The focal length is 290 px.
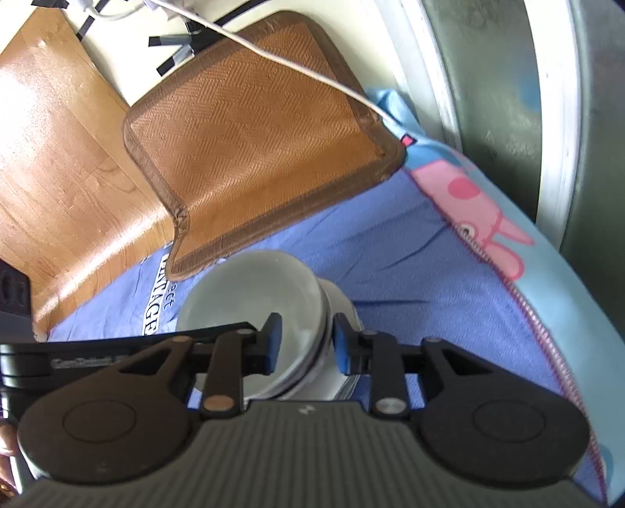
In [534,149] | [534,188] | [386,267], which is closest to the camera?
[386,267]

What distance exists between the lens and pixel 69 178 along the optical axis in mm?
412

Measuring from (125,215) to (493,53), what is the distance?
2.147 feet

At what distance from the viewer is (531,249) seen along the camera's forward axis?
0.171 m

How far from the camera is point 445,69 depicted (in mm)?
344

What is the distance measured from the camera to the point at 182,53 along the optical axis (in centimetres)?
33.9

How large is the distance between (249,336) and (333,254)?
0.564ft

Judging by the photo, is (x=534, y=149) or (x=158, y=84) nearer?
(x=534, y=149)

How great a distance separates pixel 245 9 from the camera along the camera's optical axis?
1.028ft

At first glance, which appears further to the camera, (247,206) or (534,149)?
(247,206)

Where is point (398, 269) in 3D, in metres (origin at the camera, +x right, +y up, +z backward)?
(0.074, -0.015, -0.218)

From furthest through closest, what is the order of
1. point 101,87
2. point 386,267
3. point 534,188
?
point 101,87 → point 534,188 → point 386,267

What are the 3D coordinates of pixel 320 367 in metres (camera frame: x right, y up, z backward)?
(0.007, -0.053, -0.124)

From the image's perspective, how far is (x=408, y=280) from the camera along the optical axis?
0.678ft

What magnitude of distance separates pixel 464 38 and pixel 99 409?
17.63 inches

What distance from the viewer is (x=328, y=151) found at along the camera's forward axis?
40.1cm

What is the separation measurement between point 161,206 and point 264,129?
0.813ft

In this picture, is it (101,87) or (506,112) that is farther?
(101,87)

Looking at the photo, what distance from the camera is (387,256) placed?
0.231m

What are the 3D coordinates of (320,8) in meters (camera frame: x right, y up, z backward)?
(0.025, 0.371, -0.332)

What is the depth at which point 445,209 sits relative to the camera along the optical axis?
233 millimetres

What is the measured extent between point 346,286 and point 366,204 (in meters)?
0.098

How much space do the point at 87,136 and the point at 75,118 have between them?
0.045 metres
